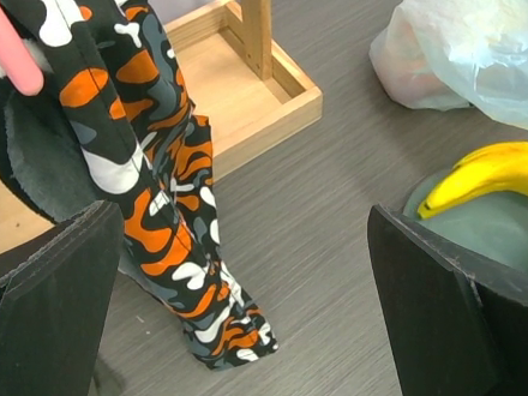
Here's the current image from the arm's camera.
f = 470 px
Given a maximum fingertip travel of 20 cm, is the long yellow fruit at (526, 168) out of reach of the gripper?
1. Yes
2. No
1.
Is the plastic bag at (519, 30) farther than 20 cm from the gripper's fingertips by straight-line distance?
1. Yes
2. No
1.
